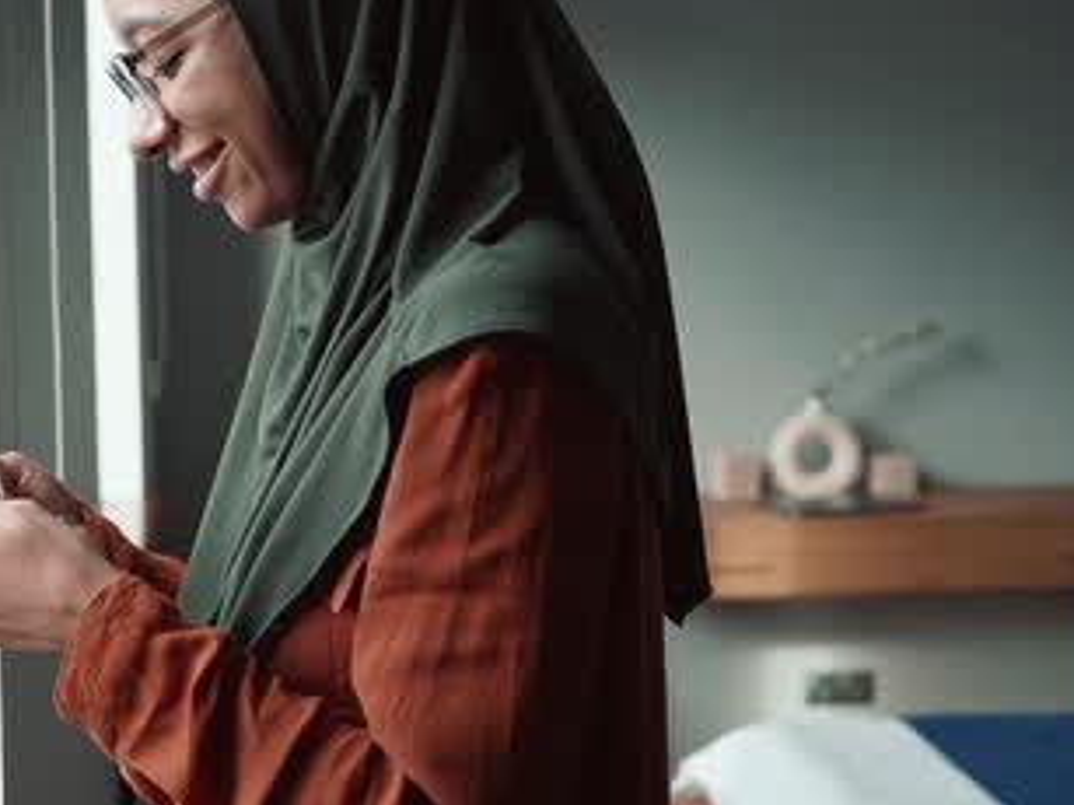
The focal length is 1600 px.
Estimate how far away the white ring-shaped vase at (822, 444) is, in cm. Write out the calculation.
Endpoints: (816, 396), (816, 505)
Actual size ≈ 25.3 cm
Size in the image = 505 − 396 = 109 px
Distance from the camera = focal length × actual size / size in the image = 1600 × 25.3 / 109 = 371.4 cm
